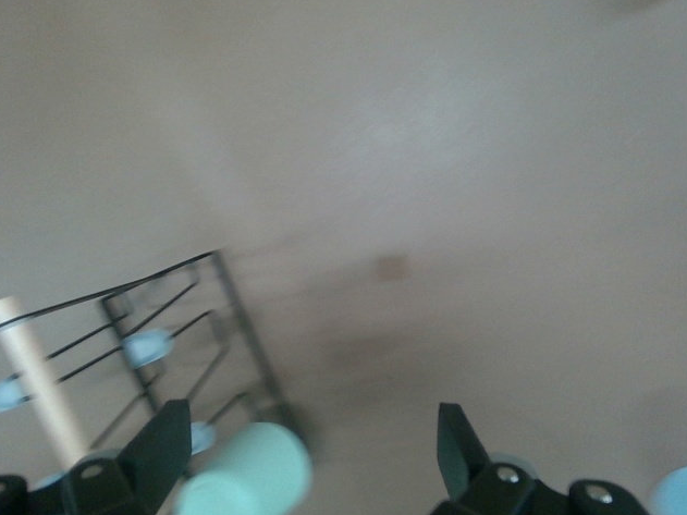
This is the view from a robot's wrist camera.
From the camera, how far is the cup at <246, 475>? Reply in plain English.

Somewhere near 11.8 inches.

Looking at this photo, what's the depth of point <299, 422>? Reply in plain English.

The camera is 16.6 inches from point <299, 422>.

Tell me the distance from the viewpoint to point <479, 149>. Reply in plain English.

Roughly 14.7 inches from the viewpoint.

